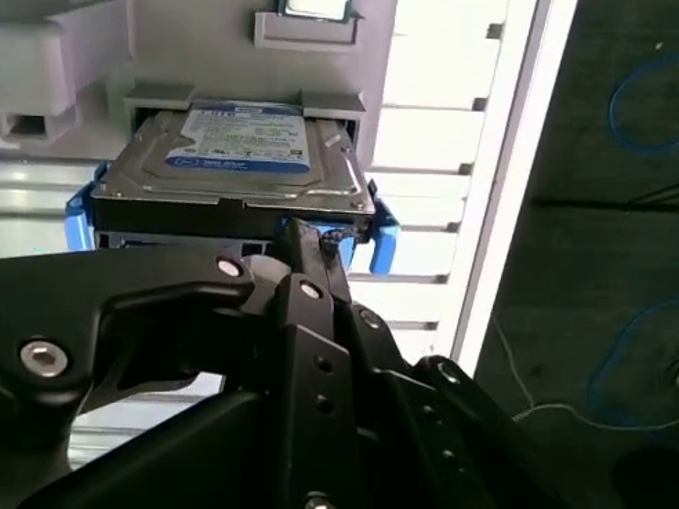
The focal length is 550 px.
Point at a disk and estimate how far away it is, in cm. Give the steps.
Location: (235, 155)
Edge pixels: (110, 166), (363, 174)
Size in pixels = sqrt((363 - 110)^2 + (174 - 166)^2) = 253 px
True size: about 10.0 cm
Depth = focal length * true size / size in pixels = 550 * 10.0 / 253 = 21.7 cm
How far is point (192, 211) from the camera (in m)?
0.192
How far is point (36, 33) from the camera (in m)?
0.174
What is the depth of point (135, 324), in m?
0.097
